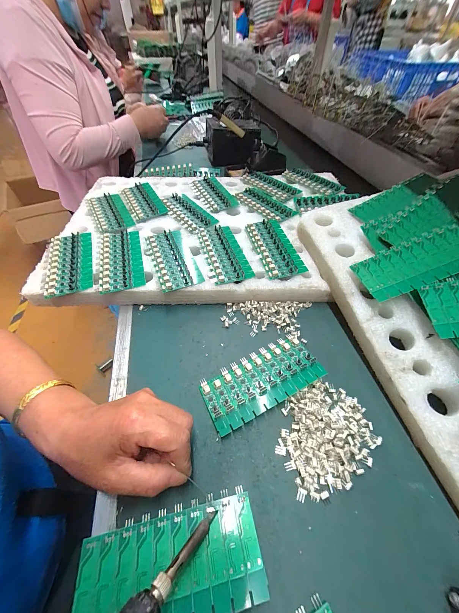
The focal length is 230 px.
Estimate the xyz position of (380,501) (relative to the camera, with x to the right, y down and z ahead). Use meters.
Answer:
(0.139, 0.180, 0.211)

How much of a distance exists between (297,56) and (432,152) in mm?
1686

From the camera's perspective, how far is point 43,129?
1.965 ft

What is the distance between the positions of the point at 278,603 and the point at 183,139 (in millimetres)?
1041

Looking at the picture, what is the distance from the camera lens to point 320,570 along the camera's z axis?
0.184 metres

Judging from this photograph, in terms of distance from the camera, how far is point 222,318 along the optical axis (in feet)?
1.100

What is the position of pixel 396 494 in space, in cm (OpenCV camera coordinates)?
(15.6, 17.6, 21.5)

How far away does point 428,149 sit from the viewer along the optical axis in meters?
0.557

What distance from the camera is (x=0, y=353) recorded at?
0.247 meters

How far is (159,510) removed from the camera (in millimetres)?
204

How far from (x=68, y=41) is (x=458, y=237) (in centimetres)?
95.2

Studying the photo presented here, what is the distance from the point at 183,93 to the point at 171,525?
1.634 m

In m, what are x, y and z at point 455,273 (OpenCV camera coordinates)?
(0.257, -0.037, 0.261)

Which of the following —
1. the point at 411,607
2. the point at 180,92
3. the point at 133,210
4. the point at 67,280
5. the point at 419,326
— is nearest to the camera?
the point at 411,607

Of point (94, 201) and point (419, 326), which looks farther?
point (94, 201)

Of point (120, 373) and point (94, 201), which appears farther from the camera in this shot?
point (94, 201)

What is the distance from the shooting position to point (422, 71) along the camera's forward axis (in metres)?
1.590

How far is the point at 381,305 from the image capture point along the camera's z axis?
0.288m

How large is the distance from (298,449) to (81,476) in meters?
0.192

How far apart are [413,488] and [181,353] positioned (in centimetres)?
27.7

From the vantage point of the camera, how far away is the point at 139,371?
291mm

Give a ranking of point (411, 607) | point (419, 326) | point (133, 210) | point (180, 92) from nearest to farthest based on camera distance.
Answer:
point (411, 607) < point (419, 326) < point (133, 210) < point (180, 92)

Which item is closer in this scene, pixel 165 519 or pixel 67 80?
pixel 165 519
